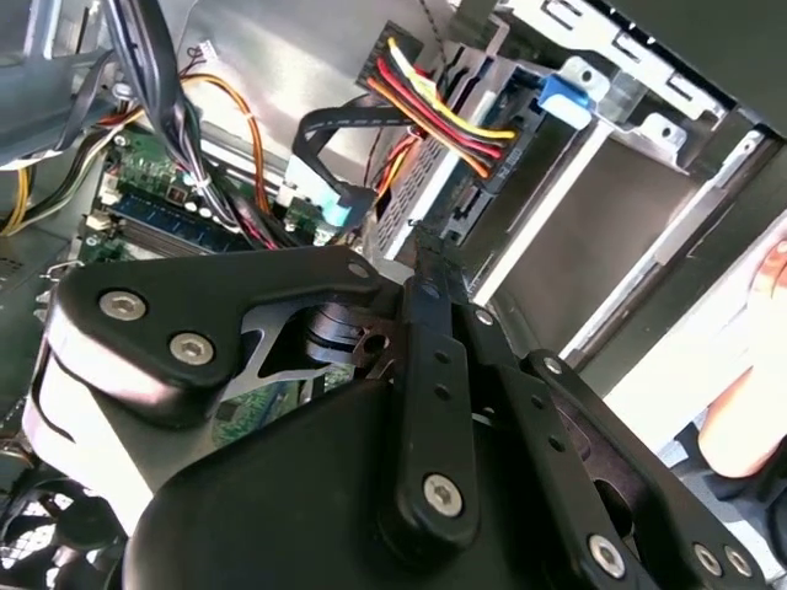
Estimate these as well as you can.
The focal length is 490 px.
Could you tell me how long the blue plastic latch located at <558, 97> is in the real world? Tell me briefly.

close to 1.8cm

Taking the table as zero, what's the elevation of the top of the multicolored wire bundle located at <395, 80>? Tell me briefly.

Its top is 15.9cm up.

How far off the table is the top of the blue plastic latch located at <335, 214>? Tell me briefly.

Its top is 18.1cm up.

